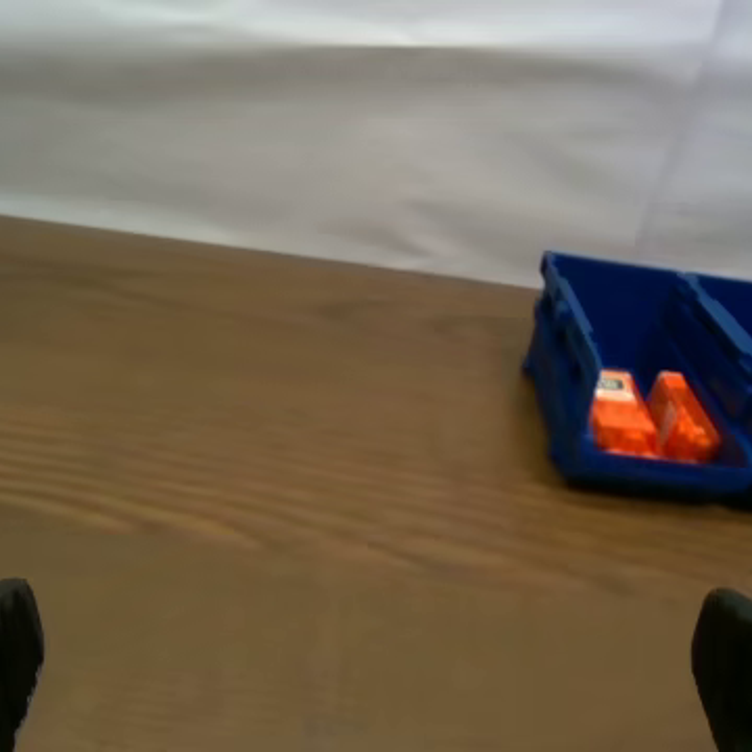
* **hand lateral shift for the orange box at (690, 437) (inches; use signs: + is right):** 6.6
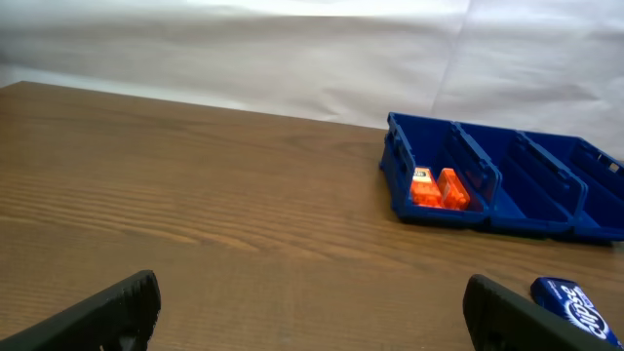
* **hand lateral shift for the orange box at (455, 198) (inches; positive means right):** 6.3
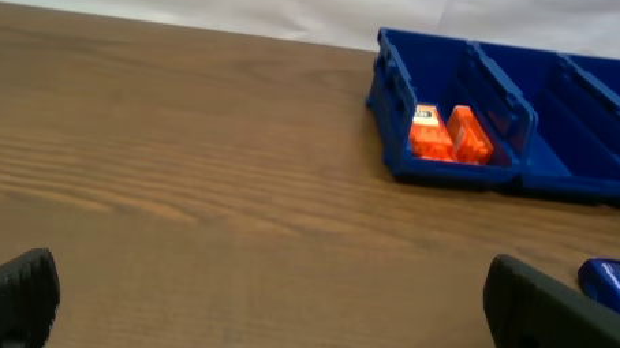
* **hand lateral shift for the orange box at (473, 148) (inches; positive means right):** 6.3
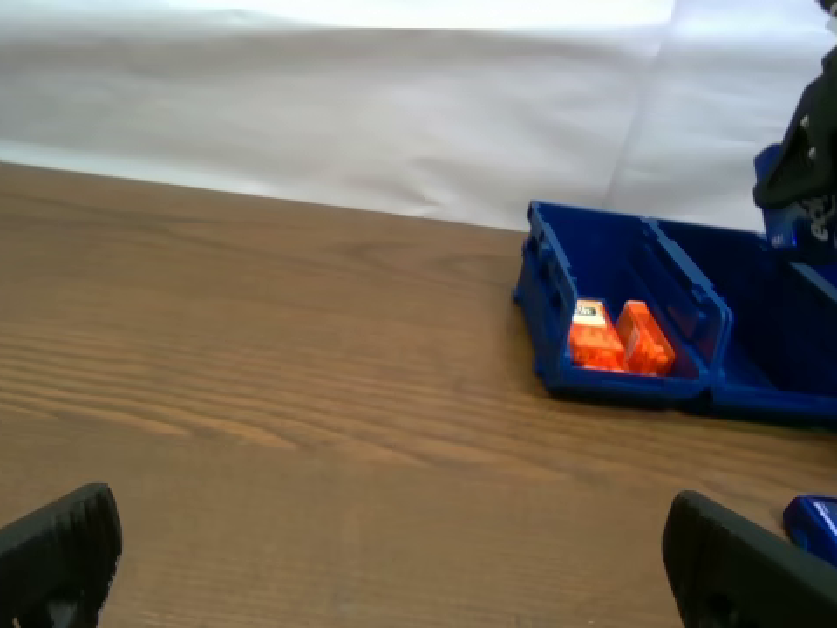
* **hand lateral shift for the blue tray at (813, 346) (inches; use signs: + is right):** 11.1
